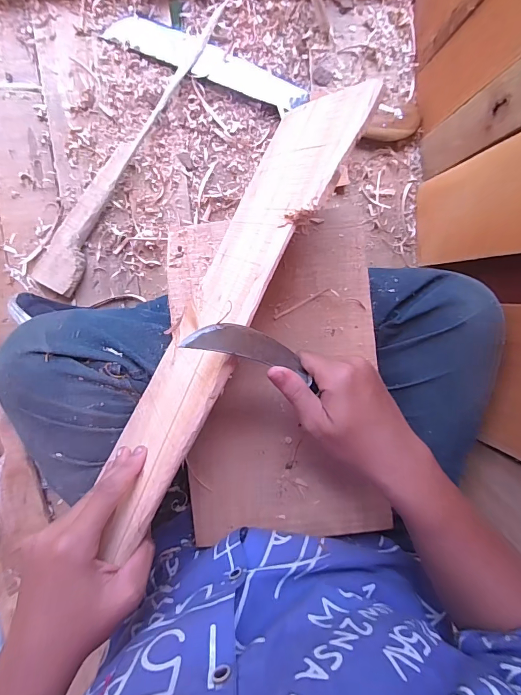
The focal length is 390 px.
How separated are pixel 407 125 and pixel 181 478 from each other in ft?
1.774

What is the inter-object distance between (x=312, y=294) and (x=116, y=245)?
0.319 meters

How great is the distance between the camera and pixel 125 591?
0.267m

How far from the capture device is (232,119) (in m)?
0.541

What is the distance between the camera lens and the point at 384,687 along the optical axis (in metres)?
0.210

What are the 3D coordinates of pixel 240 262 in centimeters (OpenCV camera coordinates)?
(-1.6, -6.9, 31.5)

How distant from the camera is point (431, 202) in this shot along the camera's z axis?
1.746ft

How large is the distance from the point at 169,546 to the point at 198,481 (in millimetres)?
86

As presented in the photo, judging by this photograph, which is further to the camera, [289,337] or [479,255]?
[479,255]

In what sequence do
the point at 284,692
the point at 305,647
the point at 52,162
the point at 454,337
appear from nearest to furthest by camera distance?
the point at 284,692, the point at 305,647, the point at 454,337, the point at 52,162

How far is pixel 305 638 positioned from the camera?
24.8 cm

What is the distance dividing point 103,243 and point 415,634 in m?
0.552

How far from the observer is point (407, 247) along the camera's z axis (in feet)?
1.908

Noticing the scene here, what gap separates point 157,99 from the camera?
1.713 feet

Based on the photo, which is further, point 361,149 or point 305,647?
point 361,149

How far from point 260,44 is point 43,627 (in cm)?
67.6

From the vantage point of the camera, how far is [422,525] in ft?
0.976

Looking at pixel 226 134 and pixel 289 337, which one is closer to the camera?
pixel 289 337

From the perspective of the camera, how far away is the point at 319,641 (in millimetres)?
245

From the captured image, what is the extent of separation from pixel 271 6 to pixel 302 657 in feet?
2.319

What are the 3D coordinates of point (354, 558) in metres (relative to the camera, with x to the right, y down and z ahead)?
(0.087, 0.196, 0.358)

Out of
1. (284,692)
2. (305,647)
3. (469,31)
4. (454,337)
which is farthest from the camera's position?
(469,31)

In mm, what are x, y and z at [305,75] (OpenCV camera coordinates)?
(63, -380, 539)
